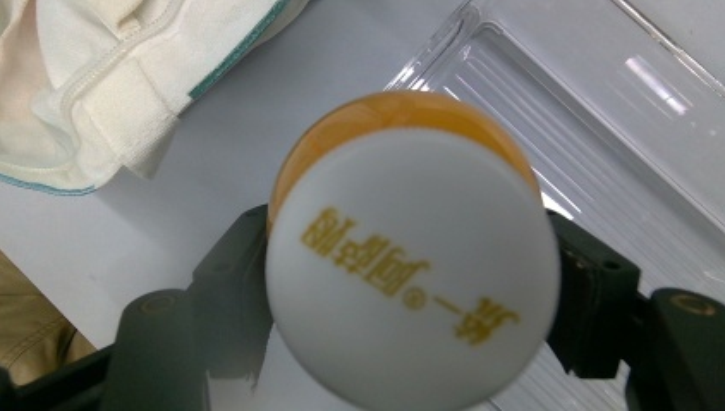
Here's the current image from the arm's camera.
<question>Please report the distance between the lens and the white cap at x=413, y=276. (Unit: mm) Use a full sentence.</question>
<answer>The estimated depth of the white cap at x=413, y=276 from the camera is 65 mm.</answer>
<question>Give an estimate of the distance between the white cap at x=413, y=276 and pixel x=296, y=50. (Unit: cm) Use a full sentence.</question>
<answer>The straight-line distance between the white cap at x=413, y=276 and pixel x=296, y=50 is 21.2 cm.</answer>
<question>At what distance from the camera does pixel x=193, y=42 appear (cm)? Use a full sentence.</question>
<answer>Relative to the camera, pixel x=193, y=42 sits at a depth of 12.5 cm.</answer>
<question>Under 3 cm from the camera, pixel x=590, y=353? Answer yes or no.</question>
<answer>No</answer>
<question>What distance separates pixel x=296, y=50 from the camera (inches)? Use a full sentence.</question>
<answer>Pixel x=296, y=50 sits 9.4 in from the camera.</answer>
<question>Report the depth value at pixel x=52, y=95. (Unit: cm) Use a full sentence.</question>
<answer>Measured from the camera, pixel x=52, y=95 is 13.5 cm away.</answer>
